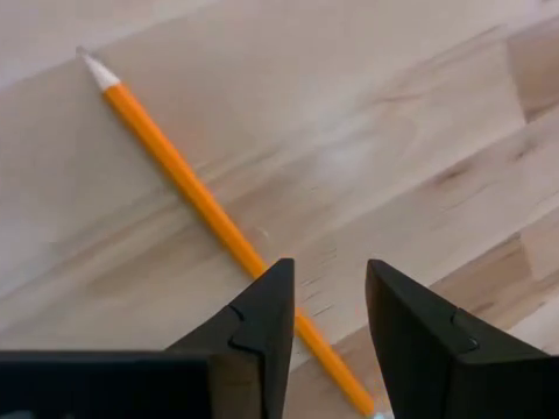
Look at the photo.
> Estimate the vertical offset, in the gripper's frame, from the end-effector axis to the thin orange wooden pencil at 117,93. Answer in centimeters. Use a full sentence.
The gripper's vertical error to the thin orange wooden pencil at 117,93, expressed in its own frame, is 5.0 centimeters up.
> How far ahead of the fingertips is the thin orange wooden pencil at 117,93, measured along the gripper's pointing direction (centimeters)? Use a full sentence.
In the pointing direction, the distance still to close between the jaws and the thin orange wooden pencil at 117,93 is 2.8 centimeters.
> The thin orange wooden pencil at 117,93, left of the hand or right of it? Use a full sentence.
In the photo, the thin orange wooden pencil at 117,93 is found to the left of the gripper.
